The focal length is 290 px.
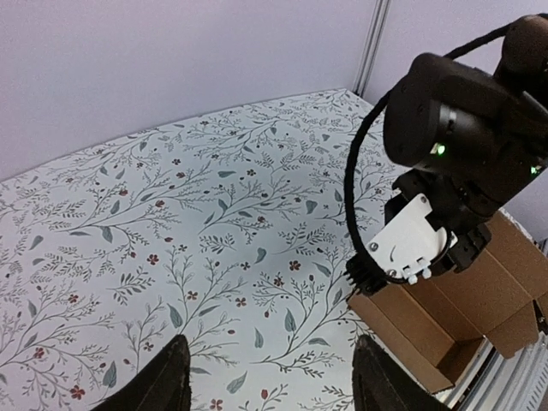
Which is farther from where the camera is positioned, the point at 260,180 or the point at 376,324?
the point at 260,180

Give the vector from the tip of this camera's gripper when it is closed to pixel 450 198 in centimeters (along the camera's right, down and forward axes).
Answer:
(14.0, -5.5, 10.7)

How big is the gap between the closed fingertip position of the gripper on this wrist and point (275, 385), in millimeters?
246

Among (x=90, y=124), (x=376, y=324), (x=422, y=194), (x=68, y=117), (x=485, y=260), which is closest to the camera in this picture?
(x=422, y=194)

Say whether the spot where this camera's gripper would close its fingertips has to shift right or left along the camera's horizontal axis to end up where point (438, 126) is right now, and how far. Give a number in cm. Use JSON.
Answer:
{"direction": "right", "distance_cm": 8.9}

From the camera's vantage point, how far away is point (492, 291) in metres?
0.269

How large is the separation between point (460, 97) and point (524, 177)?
0.080 meters

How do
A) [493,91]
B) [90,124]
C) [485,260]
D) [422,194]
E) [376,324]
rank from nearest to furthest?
[493,91], [422,194], [485,260], [376,324], [90,124]

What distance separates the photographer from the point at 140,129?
58.5cm

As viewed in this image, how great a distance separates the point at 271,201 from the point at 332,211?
105 mm

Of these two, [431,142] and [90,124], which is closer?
[431,142]

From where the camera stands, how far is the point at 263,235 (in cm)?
43.1

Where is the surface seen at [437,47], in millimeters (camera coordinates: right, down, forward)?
(448, -415, 627)

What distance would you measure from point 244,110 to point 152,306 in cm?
50.5

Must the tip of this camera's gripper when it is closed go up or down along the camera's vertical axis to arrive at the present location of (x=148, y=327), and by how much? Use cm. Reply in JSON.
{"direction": "down", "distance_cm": 10.1}

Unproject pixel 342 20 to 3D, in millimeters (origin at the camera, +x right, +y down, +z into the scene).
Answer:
(197, -498, 682)

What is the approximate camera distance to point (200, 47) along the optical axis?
0.539 meters

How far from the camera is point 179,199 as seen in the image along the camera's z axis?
0.461 meters

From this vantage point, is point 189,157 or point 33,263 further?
point 189,157

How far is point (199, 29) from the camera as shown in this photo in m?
0.509

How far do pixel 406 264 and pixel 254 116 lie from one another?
1.806 feet

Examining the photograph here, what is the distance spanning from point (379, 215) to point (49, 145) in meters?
0.659

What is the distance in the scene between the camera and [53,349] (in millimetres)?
260

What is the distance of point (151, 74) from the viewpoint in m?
0.517

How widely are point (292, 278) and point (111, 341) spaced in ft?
0.821

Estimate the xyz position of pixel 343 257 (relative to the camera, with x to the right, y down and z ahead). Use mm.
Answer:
(108, 84, 421)

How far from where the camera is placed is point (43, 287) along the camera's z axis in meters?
0.312
